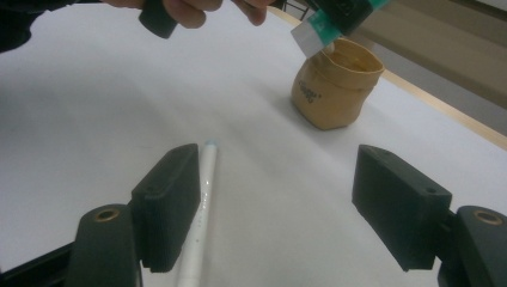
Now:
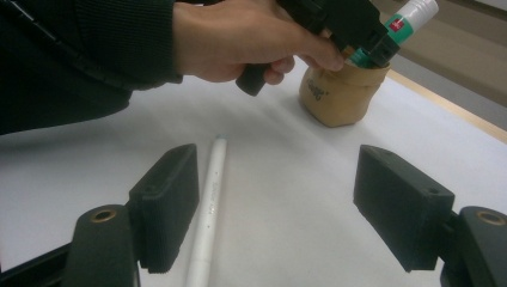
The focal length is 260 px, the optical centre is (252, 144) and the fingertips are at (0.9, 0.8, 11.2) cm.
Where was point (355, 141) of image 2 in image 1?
[349, 144]
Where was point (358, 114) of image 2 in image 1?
[350, 117]
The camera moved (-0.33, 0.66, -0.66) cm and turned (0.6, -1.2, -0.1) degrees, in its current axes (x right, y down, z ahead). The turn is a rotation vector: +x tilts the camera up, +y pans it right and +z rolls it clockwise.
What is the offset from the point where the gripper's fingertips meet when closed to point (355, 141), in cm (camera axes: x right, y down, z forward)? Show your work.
Match in image 1: (349, 144)
Lens distortion: small
With the camera's turn undone = (349, 144) rotated by (-0.6, 1.2, 0.1) degrees = (355, 147)
Parallax in y = 147 - 141 = 6 px, too small to triangulate
Depth by eye ≈ 29.1 cm
Right of the camera = (x - centre x) * depth / focal length = (355 - 252) * 29.1 / 260 = 11.5 cm
Down from the camera = (y - centre y) * depth / focal length = (141 - 144) * 29.1 / 260 = -0.3 cm
Offset = (right, down, depth) - fingertips = (11.5, -0.3, 29.1) - (0.9, 0.8, 11.2) = (10.6, -1.1, 17.9) cm
Is that point where the fingertips would close? no
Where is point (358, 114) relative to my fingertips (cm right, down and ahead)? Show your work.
Match in image 1: (350, 117)
Lens distortion: small
With the camera's turn undone = (350, 117) rotated by (-0.6, 1.2, 0.1) degrees = (356, 120)
Parallax in y = 120 - 114 = 6 px, too small to triangulate
Depth by eye ≈ 29.0 cm
Right of the camera = (x - centre x) * depth / focal length = (358 - 252) * 29.0 / 260 = 11.8 cm
Down from the camera = (y - centre y) * depth / focal length = (114 - 144) * 29.0 / 260 = -3.3 cm
Offset = (right, down, depth) - fingertips = (11.8, -3.3, 29.0) - (0.9, 0.8, 11.2) = (10.9, -4.1, 17.8) cm
Is that point where the fingertips would close? no
